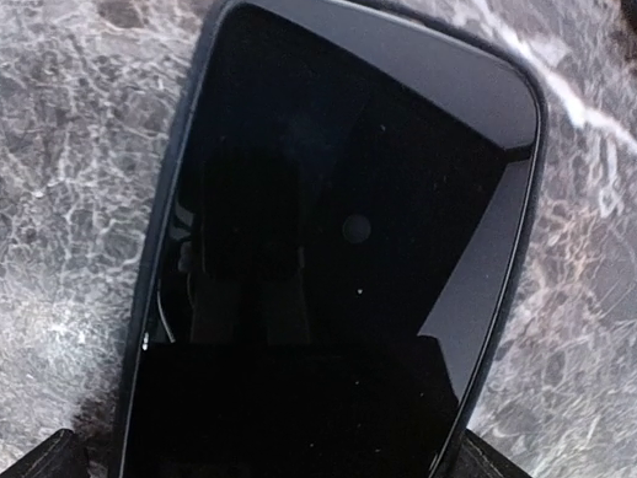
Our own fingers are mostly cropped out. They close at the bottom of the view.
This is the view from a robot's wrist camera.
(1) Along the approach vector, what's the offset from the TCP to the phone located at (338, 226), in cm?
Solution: 1.8cm.
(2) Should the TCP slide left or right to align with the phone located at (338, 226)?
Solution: Right.
